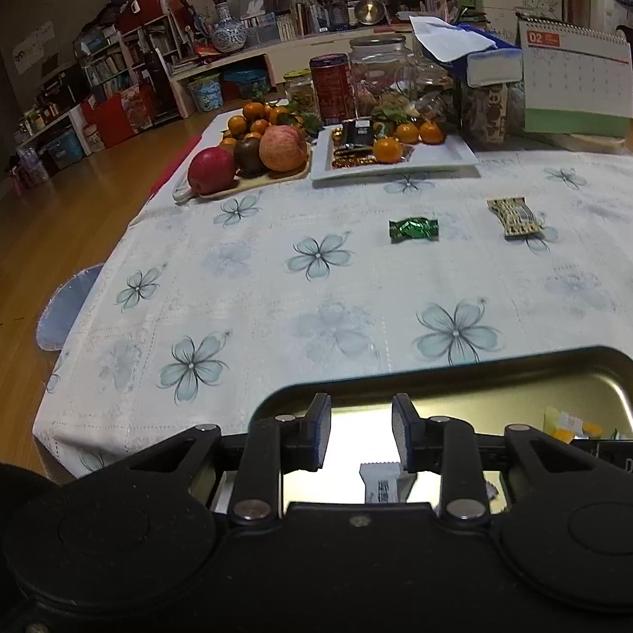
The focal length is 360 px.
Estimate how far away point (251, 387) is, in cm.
30.5
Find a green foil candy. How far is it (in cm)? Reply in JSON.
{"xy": [412, 227], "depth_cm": 40.1}
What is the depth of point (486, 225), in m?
0.410
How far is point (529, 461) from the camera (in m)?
0.075
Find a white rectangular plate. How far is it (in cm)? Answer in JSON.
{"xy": [453, 155], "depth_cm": 52.0}
